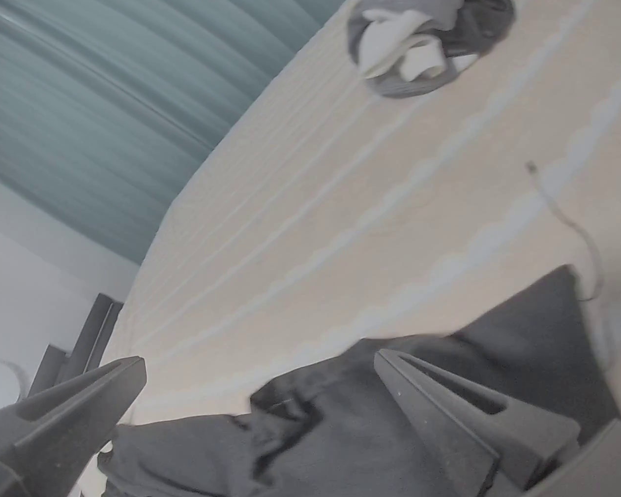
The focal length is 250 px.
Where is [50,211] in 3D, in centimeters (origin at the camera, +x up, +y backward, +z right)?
(31.2, -156.0, -235.3)

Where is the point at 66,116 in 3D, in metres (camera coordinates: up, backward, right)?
(0.897, -1.078, -1.612)

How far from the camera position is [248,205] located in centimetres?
41.7

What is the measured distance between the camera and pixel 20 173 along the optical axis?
1222 millimetres

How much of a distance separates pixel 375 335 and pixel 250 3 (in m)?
1.563

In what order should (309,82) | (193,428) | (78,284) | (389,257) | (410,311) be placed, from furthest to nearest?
1. (78,284)
2. (309,82)
3. (193,428)
4. (389,257)
5. (410,311)

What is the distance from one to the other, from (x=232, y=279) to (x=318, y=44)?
0.802 meters

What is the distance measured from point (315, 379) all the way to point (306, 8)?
5.126 feet

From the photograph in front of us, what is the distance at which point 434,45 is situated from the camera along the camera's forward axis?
0.610 ft

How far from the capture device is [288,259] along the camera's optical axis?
262 millimetres

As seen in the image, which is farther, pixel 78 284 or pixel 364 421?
pixel 78 284

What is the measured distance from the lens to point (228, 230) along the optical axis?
43.1cm

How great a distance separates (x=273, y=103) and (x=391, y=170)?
640mm

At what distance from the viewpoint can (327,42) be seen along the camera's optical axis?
60.6cm

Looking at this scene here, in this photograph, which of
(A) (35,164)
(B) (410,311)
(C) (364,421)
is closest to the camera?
(C) (364,421)

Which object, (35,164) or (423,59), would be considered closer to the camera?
(423,59)

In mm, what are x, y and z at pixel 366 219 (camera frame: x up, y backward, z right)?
(23, -212, 46)

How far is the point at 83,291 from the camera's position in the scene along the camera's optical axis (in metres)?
1.770

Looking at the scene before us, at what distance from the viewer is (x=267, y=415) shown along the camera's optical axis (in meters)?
0.154

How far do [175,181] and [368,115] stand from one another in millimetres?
1747

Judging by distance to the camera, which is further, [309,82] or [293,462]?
[309,82]

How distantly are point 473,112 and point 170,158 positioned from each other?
1.786 m

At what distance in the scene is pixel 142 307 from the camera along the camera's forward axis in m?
0.668
